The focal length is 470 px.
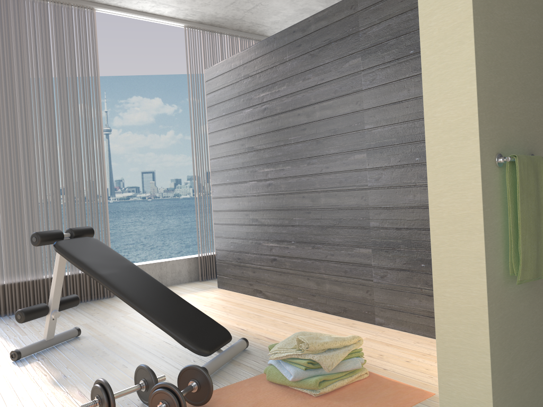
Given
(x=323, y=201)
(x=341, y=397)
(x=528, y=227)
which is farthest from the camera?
(x=323, y=201)

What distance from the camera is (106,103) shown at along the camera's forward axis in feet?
107

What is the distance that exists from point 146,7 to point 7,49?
4.34 feet

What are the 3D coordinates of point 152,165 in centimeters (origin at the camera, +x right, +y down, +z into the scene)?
(-836, -270, 3304)

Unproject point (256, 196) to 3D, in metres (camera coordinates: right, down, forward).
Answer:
(-0.12, -0.06, 4.01)

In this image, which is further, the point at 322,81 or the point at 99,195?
the point at 99,195

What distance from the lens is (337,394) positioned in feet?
6.69

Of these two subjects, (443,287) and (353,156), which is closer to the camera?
(443,287)

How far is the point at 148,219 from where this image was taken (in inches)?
1300

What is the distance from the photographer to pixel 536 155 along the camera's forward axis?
5.76ft

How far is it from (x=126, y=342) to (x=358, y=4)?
2614 millimetres

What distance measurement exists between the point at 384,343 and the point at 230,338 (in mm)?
875

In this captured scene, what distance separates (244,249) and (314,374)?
2.21 m

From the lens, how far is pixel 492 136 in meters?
1.56

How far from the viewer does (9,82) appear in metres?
3.97

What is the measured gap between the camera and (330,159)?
3284 mm

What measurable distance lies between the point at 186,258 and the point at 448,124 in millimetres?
3837

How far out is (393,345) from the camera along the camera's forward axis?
2627 mm

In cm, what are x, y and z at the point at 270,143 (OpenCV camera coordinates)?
(-1, -48, 382)

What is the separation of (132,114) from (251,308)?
3145cm

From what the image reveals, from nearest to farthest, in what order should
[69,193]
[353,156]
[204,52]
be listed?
[353,156], [69,193], [204,52]

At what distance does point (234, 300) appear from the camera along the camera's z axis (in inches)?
159
